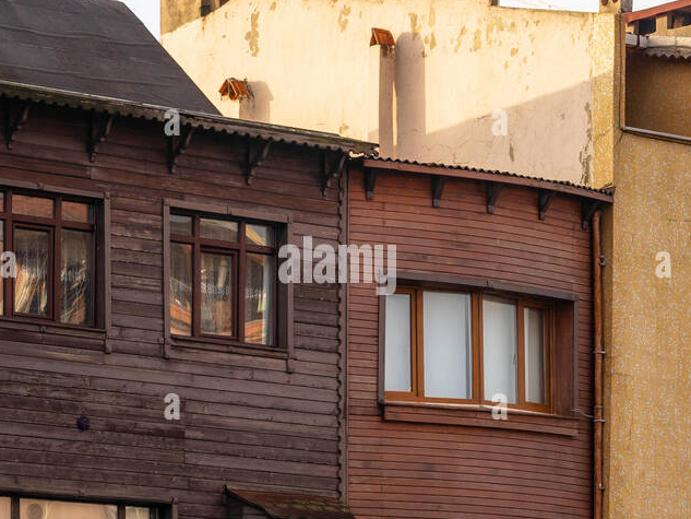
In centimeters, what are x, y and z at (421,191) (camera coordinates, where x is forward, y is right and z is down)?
(3341, 100, -89)

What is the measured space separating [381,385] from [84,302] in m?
4.21

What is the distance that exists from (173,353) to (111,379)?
0.90 metres

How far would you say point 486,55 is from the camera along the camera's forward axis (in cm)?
3793

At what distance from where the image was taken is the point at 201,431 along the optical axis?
103ft

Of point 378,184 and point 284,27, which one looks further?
point 284,27

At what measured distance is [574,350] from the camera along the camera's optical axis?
1344 inches

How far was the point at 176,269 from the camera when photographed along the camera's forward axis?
104 feet

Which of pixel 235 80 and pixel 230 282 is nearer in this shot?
pixel 230 282

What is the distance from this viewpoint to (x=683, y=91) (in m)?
37.4

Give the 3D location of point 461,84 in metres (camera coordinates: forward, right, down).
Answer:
(38.26, 1.73, -2.62)

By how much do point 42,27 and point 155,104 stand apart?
7.80ft

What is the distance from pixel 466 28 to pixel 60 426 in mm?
11061

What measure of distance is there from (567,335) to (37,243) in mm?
7717

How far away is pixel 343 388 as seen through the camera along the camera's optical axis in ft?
107

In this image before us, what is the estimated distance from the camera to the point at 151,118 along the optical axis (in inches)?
1223

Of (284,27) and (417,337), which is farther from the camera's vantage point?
(284,27)

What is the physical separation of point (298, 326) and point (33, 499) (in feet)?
14.1

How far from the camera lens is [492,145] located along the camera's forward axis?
37679 millimetres

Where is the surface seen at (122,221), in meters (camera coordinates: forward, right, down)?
(31.04, -2.71, -0.47)

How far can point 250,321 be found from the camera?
3211cm
